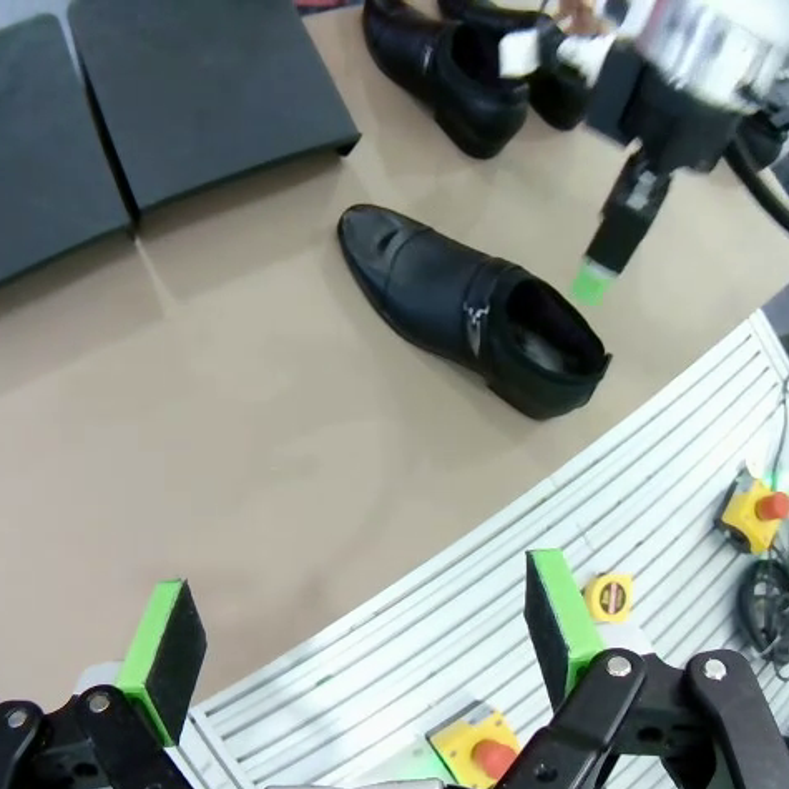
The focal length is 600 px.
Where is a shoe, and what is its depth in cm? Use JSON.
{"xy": [467, 306], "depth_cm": 48.5}
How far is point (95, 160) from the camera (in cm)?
44.7
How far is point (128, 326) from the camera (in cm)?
49.8
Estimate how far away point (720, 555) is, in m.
0.72
